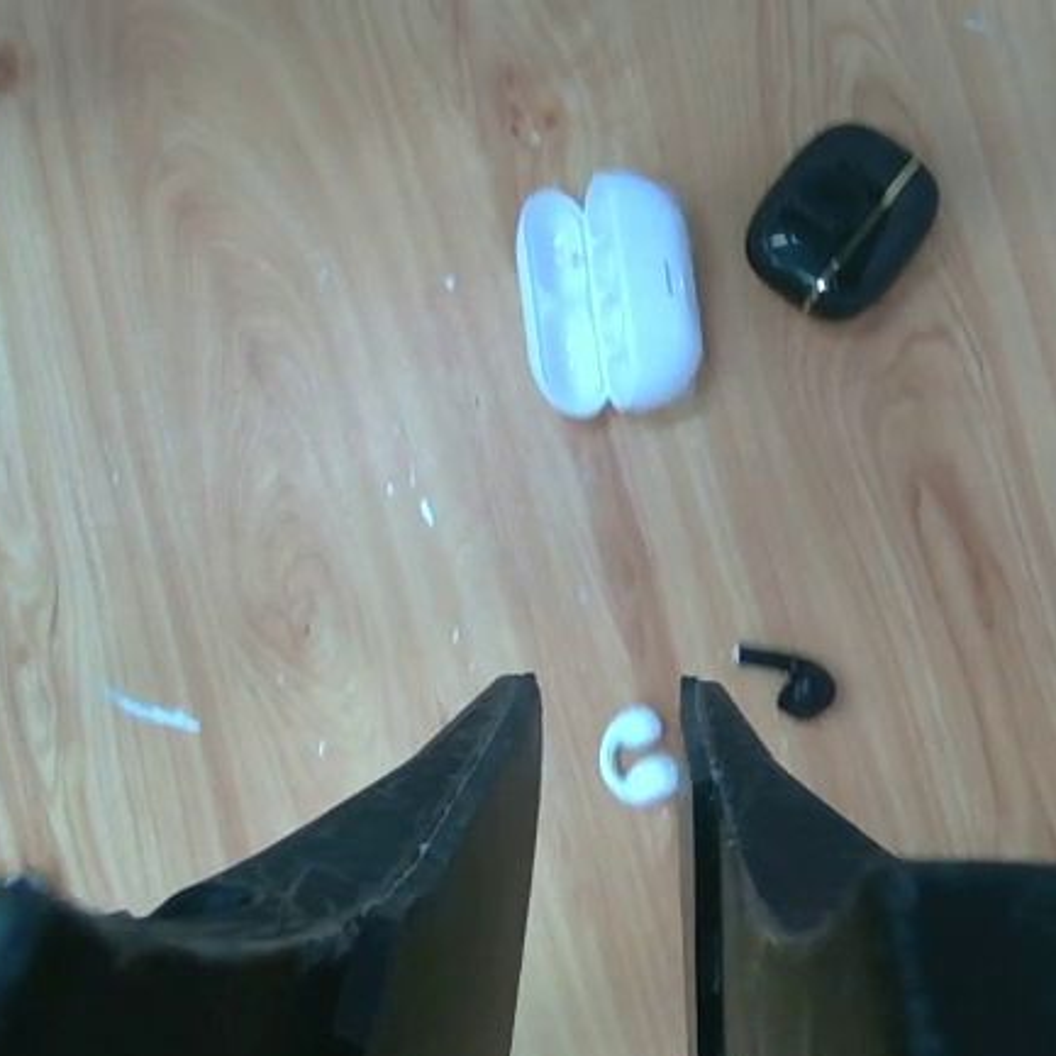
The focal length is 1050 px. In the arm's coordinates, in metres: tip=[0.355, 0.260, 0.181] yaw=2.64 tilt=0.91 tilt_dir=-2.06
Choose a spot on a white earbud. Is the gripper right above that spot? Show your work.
White earbud: at (640, 786)
Going straight down, the gripper lands at: (637, 656)
Gap right in the picture ≈ 0.001 m
Gap up in the picture ≈ -0.037 m
Picture right, in the arm's axes = (cos(yaw), sin(yaw)) = (cos(2.64), sin(2.64)) = (-0.877, 0.481)
Picture up, in the arm's axes = (-sin(yaw), cos(yaw)) = (-0.481, -0.877)
Move = gap right * picture right + gap up * picture up = 0.001 * (-0.877, 0.481) + (-0.037) * (-0.481, -0.877) = (0.017, 0.033) m
Goal = tip + move = (0.355, 0.260) + (0.017, 0.033) = (0.372, 0.293) m
Distance to move = sqrt(0.017^2 + 0.033^2) = 0.037 m
Lined up (within 0.02 m)? 0.037 >= 0.02, so no
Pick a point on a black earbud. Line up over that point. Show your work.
Black earbud: at (813, 688)
Going straight down, the gripper lands at: (637, 656)
Gap right in the picture ≈ 0.052 m
Gap up in the picture ≈ -0.009 m
Picture right, in the arm's axes = (cos(yaw), sin(yaw)) = (cos(2.64), sin(2.64)) = (-0.877, 0.481)
Picture up, in the arm's axes = (-sin(yaw), cos(yaw)) = (-0.481, -0.877)
Move = gap right * picture right + gap up * picture up = 0.052 * (-0.877, 0.481) + (-0.009) * (-0.481, -0.877) = (-0.041, 0.033) m
Goal = tip + move = (0.355, 0.260) + (-0.041, 0.033) = (0.314, 0.293) m
Distance to move = sqrt((-0.041)^2 + 0.033^2) = 0.053 m
Lined up to begin with (within 0.02 m)? 0.053 >= 0.02, so no
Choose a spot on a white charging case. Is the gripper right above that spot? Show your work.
White charging case: at (603, 262)
Going straight down, the gripper lands at: (637, 656)
Gap right in the picture ≈ -0.008 m
Gap up in the picture ≈ 0.113 m
Picture right, in the arm's axes = (cos(yaw), sin(yaw)) = (cos(2.64), sin(2.64)) = (-0.877, 0.481)
Picture up, in the arm's axes = (-sin(yaw), cos(yaw)) = (-0.481, -0.877)
Move = gap right * picture right + gap up * picture up = -0.008 * (-0.877, 0.481) + 0.113 * (-0.481, -0.877) = (-0.047, -0.103) m
Goal = tip + move = (0.355, 0.260) + (-0.047, -0.103) = (0.308, 0.157) m
Distance to move = sqrt((-0.047)^2 + (-0.103)^2) = 0.113 m
Lined up (within 0.02 m)? 0.113 >= 0.02, so no
